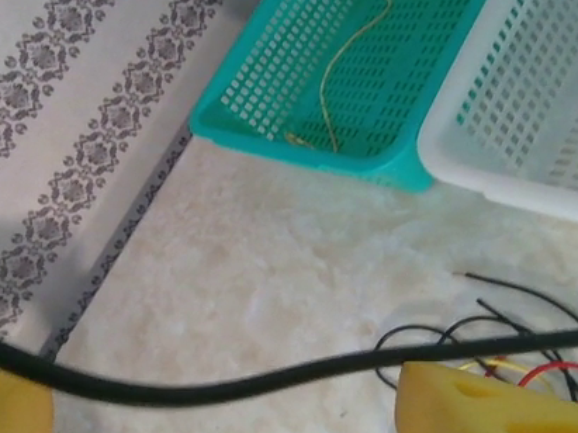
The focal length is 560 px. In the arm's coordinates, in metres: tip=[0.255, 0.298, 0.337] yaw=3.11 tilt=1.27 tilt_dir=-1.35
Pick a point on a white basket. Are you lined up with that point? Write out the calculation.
White basket: pixel (550, 115)
Where the gripper would land, going straight down: below the picture
Gap right in the picture ≈ 0.079 m
Gap up in the picture ≈ 0.282 m
Picture right, in the arm's axes = (cos(yaw), sin(yaw)) = (cos(3.11), sin(3.11)) = (-1.000, 0.032)
Picture up, in the arm's axes = (-sin(yaw), cos(yaw)) = (-0.032, -1.000)
Move = gap right × picture right + gap up × picture up = 0.079 × (-1.000, 0.032) + 0.282 × (-0.032, -1.000) = (-0.088, -0.279) m
New position = tip + move = (0.255, 0.298) + (-0.088, -0.279) = (0.167, 0.019) m
Length of the move = √((-0.088)² + (-0.279)²) = 0.293 m
Lined up (within 0.02 m)? 0.293 ≥ 0.02, so no
